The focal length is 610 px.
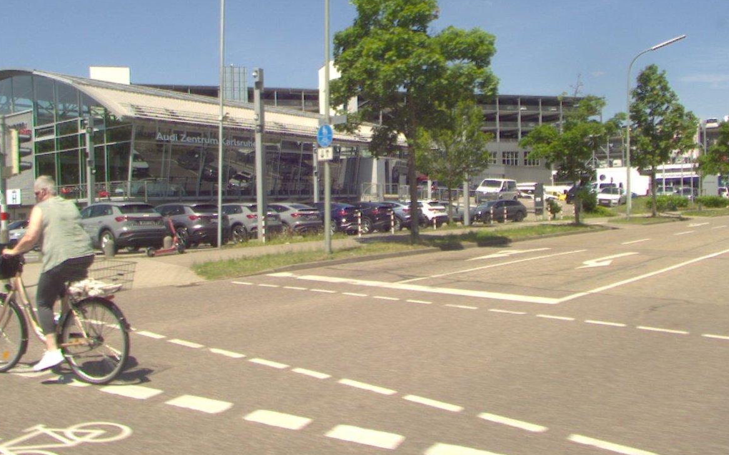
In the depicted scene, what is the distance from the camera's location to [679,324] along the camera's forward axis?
790 cm

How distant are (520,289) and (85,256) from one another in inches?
313

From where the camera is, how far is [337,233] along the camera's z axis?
22979 millimetres

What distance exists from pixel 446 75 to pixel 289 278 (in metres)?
7.73

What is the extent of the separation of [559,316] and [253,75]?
1555 centimetres

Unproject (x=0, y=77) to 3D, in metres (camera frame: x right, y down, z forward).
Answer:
(-27.76, -10.96, 44.97)

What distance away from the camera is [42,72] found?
40.0 m

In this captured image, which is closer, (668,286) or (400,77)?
(668,286)

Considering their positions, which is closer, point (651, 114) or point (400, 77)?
point (400, 77)

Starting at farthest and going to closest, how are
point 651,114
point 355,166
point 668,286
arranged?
point 355,166 > point 651,114 > point 668,286

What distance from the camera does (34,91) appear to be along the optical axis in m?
42.0

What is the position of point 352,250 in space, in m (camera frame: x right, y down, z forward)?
(-0.38, 0.64, 17.61)

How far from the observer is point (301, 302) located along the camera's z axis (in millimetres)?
9664

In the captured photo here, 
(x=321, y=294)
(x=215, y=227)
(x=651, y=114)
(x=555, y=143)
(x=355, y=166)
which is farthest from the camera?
(x=355, y=166)

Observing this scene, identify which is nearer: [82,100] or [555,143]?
[555,143]

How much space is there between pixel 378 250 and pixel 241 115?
3221cm

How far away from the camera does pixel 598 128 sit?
27.2 m

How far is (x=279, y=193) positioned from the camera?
4456cm

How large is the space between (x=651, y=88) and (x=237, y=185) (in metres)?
27.6

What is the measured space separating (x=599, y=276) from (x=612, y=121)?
16.9 metres

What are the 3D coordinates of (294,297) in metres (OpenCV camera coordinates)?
(-1.17, 1.11, 10.17)

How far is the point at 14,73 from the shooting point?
43725 millimetres

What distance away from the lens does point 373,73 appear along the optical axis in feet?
55.8
